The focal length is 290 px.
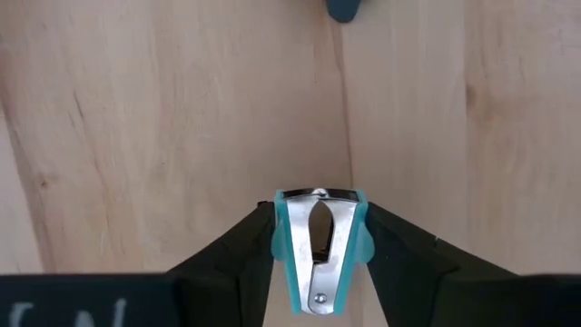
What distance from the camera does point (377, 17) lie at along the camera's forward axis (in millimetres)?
112

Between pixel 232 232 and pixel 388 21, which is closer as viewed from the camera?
pixel 232 232

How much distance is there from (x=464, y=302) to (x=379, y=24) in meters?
0.099

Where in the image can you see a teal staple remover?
(318, 245)

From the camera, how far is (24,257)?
127mm

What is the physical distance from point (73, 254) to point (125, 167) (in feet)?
0.153

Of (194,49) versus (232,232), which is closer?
(232,232)

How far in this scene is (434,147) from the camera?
11.8 cm

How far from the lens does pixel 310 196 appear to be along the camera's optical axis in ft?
0.322

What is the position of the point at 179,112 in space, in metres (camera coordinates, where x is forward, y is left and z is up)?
(0.118, 0.046, 0.022)

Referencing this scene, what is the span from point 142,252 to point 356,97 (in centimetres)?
11.1

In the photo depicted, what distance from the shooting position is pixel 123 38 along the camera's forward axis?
4.48 inches

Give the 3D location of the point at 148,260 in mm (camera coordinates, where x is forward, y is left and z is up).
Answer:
(126, 63, -41)

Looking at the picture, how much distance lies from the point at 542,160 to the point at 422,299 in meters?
0.096

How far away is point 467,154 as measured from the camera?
118 millimetres

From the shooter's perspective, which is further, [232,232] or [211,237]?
[211,237]

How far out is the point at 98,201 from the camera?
123 millimetres

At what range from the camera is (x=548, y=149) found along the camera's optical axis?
11.8 cm
